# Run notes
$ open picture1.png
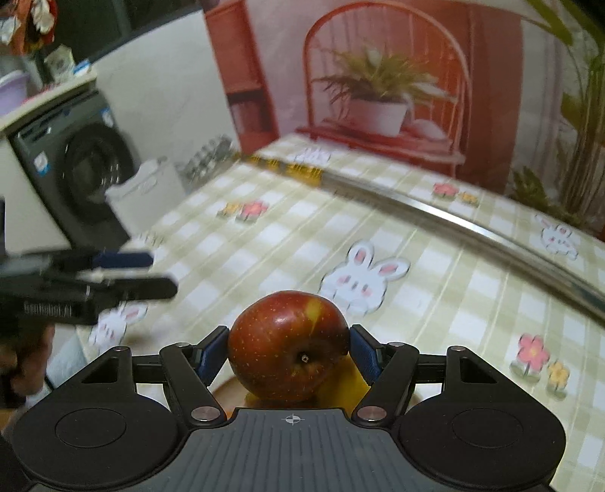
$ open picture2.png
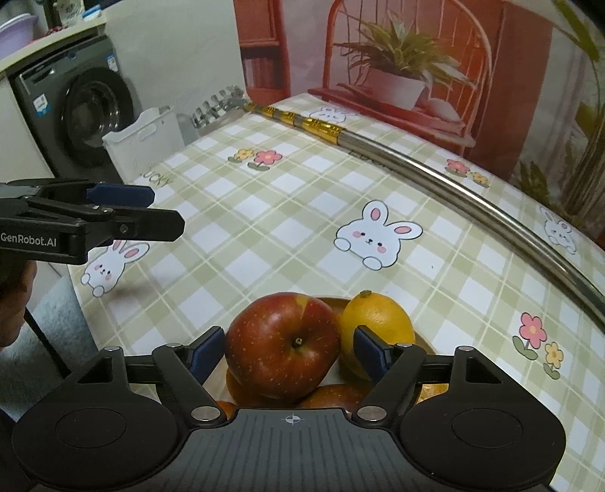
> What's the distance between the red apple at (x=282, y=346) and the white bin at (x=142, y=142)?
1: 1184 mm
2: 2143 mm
1
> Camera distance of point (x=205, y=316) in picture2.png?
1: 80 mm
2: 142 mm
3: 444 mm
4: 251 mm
4
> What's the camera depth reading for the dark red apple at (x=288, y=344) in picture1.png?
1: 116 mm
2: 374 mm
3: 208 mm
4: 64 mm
1
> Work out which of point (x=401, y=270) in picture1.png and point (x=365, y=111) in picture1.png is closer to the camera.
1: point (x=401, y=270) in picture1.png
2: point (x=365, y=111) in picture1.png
1
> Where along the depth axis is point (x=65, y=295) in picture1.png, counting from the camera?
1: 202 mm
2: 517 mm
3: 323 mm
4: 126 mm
4
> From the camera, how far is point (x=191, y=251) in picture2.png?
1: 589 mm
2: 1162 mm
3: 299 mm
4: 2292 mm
3
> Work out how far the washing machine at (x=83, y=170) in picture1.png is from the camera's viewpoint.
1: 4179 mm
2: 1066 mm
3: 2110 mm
2
